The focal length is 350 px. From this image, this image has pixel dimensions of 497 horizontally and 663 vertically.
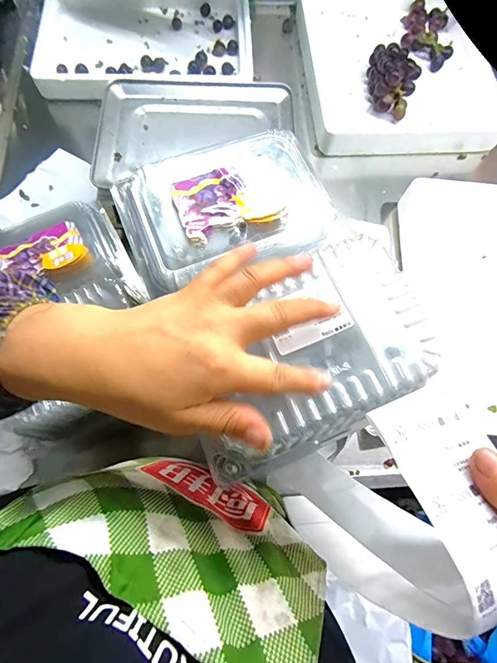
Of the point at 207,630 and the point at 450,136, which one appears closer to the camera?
the point at 207,630

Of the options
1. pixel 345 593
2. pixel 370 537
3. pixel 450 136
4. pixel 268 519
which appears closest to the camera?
pixel 370 537

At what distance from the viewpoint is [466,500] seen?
0.677 ft

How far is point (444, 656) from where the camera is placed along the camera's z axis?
1.797 ft

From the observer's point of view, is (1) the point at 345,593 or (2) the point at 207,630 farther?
(1) the point at 345,593

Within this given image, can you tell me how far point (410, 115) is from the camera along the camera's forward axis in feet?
2.356

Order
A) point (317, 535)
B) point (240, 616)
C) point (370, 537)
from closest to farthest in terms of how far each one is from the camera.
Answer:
point (240, 616) → point (370, 537) → point (317, 535)

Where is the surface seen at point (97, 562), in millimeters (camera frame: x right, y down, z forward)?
(-88, 134, 204)

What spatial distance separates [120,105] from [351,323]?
58.7 cm

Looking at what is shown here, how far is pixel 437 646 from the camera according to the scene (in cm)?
54.5

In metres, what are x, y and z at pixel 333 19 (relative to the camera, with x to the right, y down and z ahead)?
(0.194, -0.710, 0.793)

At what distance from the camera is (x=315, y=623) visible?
229mm

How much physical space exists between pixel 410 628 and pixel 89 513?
0.590 meters

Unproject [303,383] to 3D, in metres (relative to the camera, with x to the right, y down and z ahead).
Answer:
(0.035, 0.034, 0.228)

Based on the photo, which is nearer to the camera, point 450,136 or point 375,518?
point 375,518

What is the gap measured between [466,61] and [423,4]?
16.1 centimetres

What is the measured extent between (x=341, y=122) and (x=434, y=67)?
0.274 m

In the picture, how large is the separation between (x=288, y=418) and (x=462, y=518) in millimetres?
110

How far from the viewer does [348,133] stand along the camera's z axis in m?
0.685

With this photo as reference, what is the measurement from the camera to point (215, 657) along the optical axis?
194 mm

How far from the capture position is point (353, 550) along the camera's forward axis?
351 mm

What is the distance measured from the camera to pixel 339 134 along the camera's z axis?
0.676 metres

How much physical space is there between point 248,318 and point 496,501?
17.5 cm
